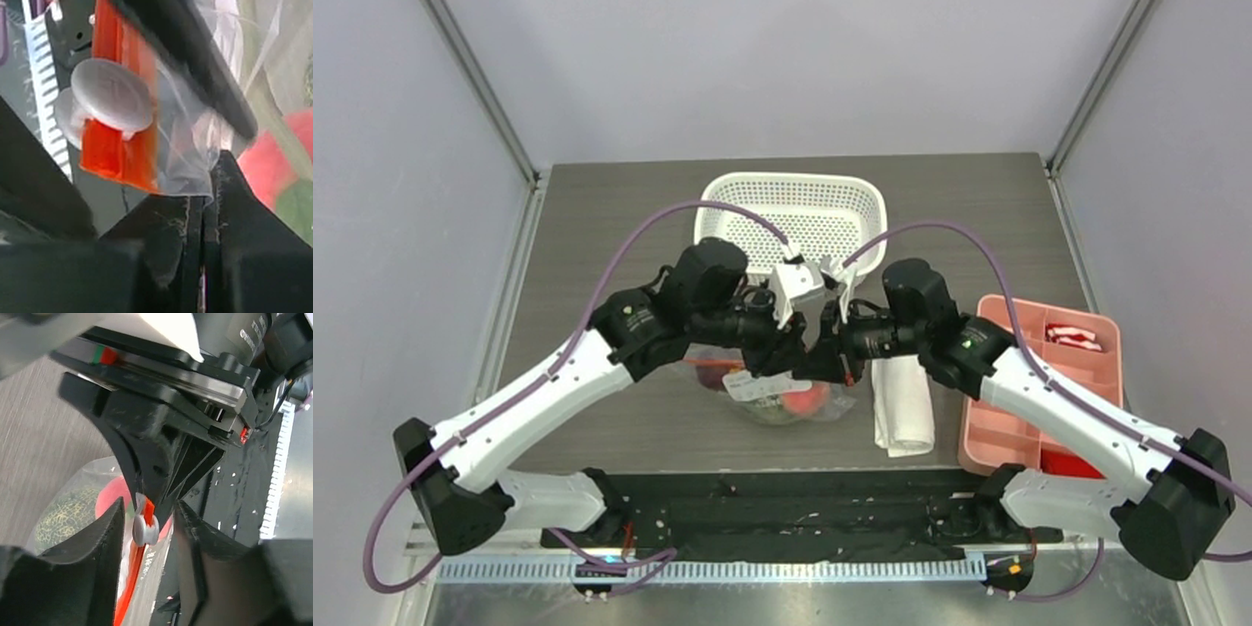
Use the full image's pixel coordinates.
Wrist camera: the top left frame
**Question:** Does the orange-red zip strip at (123, 156) appear deeper in the image than the point at (34, 128)? (Y/N)
**Answer:** N

**Question:** Which is the more faraway one, the point at (131, 172) or the point at (49, 108)? Reply in plain English.
**Answer:** The point at (49, 108) sits farther back.

**Question:** What's the as-the-crow-flies distance from the orange-red zip strip at (123, 156) to the point at (138, 99)? Reply in plain English.
**Answer:** Somewhere around 0.011 m.

**Question:** What distance separates the point at (138, 99) from the camera? Reply in plain English.
**Answer:** Maybe 0.106 m.

**Question:** Distance between the point at (49, 108) and the point at (131, 172) please
Reply in plain English.
**Answer:** Roughly 0.398 m.

**Question:** Is the separation between the point at (165, 172) and the camera under 0.2 m? (Y/N)
**Answer:** Y

**Question:** How far is the point at (27, 233) from where the picture was taken? Reply in plain English.
**Answer:** Approximately 0.100 m.

